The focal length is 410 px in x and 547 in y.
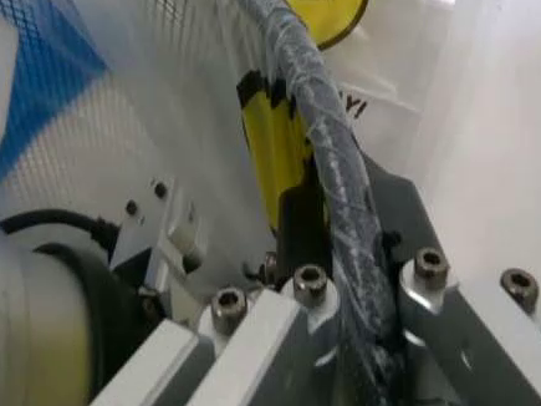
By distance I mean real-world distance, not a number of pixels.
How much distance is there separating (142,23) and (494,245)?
386mm

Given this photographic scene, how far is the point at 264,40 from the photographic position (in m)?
0.126

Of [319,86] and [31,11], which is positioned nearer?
[319,86]

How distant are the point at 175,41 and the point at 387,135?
0.888ft

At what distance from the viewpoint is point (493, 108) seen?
1.220 feet

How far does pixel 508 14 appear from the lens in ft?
1.143

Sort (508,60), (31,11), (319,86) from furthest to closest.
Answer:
(508,60), (31,11), (319,86)

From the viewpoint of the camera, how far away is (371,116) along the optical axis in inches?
15.21

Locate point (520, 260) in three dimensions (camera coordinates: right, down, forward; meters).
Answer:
(0.259, 0.045, 0.405)

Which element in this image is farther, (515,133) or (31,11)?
(515,133)

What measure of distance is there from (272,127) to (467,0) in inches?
12.10

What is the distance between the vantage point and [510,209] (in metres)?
0.393

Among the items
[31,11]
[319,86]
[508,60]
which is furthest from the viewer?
[508,60]

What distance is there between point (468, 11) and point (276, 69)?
0.308 meters

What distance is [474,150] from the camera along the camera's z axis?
1.273ft

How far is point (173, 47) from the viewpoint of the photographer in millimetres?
167

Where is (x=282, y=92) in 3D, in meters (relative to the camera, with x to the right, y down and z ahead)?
(0.004, -0.025, 0.123)

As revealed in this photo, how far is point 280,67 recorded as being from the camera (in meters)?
0.120

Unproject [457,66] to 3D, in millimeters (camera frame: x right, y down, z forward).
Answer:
(174, -95, 362)

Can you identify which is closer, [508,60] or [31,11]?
[31,11]

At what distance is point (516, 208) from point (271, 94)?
362 millimetres

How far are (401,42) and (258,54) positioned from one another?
26.8 cm

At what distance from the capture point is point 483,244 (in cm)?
41.3
